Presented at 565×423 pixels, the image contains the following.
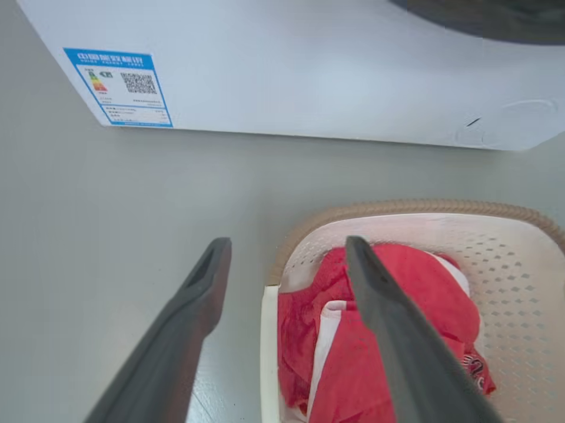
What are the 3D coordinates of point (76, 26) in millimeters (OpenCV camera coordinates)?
(-148, -133, 197)

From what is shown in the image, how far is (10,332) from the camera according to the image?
0.911 feet

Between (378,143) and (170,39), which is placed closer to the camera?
(170,39)

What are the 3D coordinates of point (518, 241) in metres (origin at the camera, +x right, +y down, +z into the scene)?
(0.228, 0.029, 0.263)

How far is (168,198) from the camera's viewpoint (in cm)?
33.7

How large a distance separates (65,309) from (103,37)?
10.19 inches

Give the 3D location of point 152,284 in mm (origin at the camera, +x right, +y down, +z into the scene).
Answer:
(-138, 78, 308)

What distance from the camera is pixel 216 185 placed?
0.351 meters

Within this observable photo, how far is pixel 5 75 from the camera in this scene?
0.362 meters

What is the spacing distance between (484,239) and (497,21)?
0.659 ft

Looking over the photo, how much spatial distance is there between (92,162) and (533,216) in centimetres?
46.2

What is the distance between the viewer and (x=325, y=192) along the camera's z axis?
374mm

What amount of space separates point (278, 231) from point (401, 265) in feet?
0.478

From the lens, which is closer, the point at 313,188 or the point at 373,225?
the point at 373,225

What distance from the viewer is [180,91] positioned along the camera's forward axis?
271 millimetres

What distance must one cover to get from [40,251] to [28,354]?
0.333 feet

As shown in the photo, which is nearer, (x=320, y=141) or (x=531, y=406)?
(x=531, y=406)

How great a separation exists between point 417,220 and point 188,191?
0.828 ft

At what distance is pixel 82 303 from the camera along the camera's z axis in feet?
0.962

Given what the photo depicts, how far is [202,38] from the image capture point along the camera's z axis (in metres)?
0.212

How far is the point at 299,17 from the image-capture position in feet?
0.640
